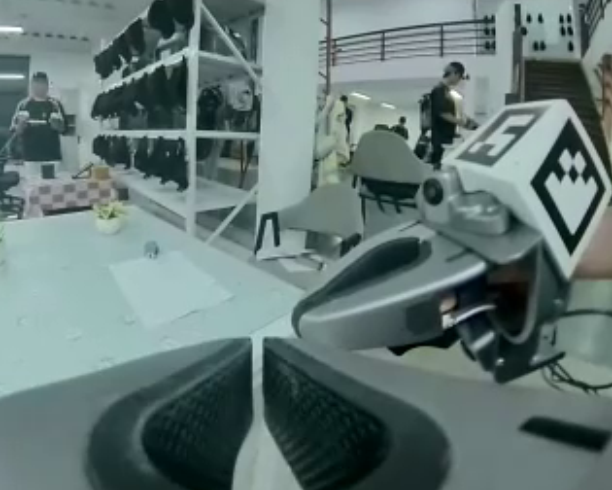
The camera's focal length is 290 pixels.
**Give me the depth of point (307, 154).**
1.69 meters.

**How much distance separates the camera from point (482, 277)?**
0.15 meters.

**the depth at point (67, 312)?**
0.35 meters.

